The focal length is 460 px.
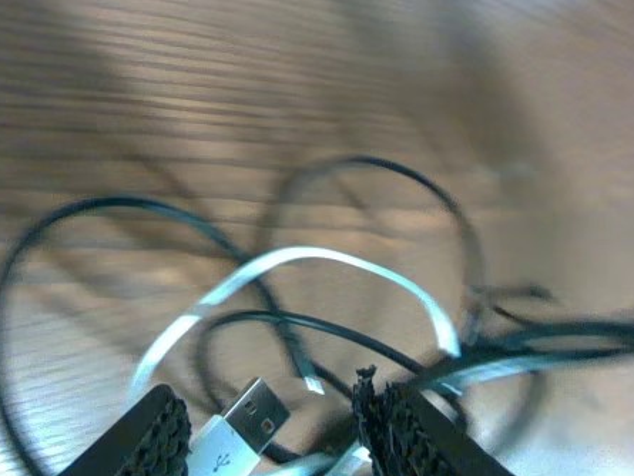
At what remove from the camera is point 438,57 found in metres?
0.36

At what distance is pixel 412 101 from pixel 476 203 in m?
0.10

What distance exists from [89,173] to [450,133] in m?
0.27

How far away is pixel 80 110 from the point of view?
0.19 metres

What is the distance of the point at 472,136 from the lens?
38.5cm

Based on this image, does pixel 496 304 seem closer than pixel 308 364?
No

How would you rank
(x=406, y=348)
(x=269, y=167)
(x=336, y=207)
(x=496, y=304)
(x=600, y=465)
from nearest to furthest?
(x=269, y=167), (x=336, y=207), (x=406, y=348), (x=496, y=304), (x=600, y=465)

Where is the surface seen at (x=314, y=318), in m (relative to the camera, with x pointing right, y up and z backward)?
(-0.002, -0.046, -0.265)

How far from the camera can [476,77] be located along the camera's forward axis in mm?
397

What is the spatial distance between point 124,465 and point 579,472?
52.7cm

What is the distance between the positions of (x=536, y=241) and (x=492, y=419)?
16.9 cm

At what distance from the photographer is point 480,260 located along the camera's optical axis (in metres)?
0.38

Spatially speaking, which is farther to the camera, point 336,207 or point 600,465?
point 600,465

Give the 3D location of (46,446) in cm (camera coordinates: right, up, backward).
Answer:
(-10.7, -8.3, -17.2)

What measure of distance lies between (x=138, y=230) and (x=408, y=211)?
0.19 metres

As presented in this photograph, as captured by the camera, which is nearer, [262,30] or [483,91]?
[262,30]

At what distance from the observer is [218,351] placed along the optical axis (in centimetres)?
22.5

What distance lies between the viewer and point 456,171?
36.8cm

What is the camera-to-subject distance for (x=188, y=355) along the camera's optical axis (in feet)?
0.70

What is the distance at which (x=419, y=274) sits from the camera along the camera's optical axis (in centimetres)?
32.8

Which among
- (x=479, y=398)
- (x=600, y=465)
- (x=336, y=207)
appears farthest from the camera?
(x=600, y=465)

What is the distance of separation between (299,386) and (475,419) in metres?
0.17

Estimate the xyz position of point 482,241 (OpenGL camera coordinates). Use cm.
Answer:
(13.2, -0.3, -38.2)
